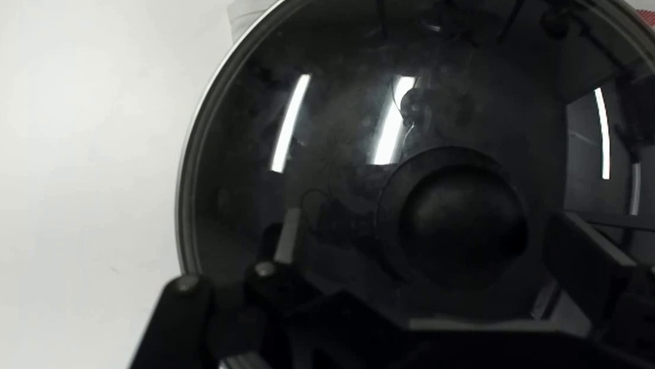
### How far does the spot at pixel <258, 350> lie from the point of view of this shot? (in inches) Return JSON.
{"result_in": 4.6}

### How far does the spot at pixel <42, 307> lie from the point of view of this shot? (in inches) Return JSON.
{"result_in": 13.5}

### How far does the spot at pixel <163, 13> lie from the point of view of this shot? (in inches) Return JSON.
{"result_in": 12.9}

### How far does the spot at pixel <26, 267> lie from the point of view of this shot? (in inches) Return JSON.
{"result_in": 13.5}

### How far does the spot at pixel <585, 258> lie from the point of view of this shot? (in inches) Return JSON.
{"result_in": 5.2}

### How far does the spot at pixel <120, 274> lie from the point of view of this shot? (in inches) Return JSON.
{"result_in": 13.2}

